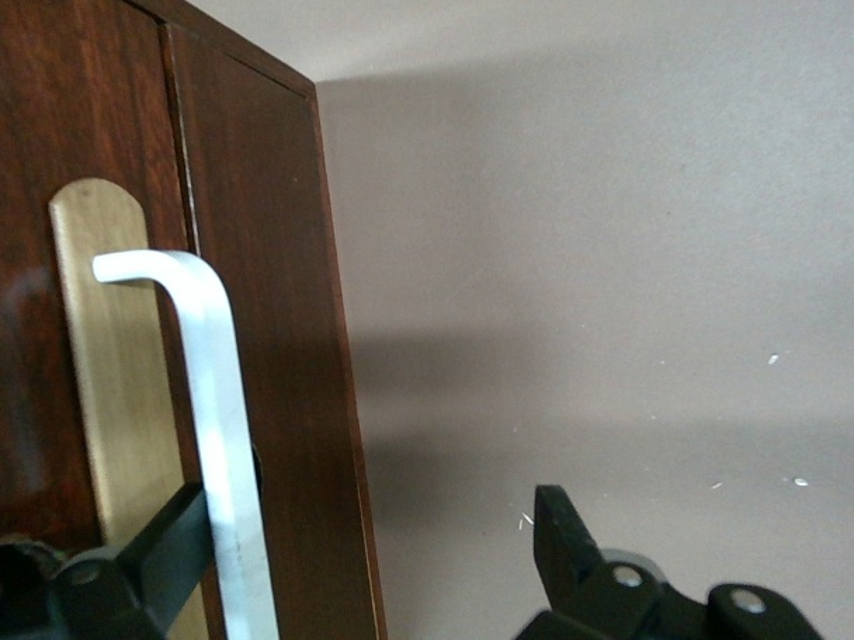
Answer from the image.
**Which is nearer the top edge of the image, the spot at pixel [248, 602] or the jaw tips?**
The jaw tips

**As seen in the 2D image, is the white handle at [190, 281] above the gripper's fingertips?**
Yes

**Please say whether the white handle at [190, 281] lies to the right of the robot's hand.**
No

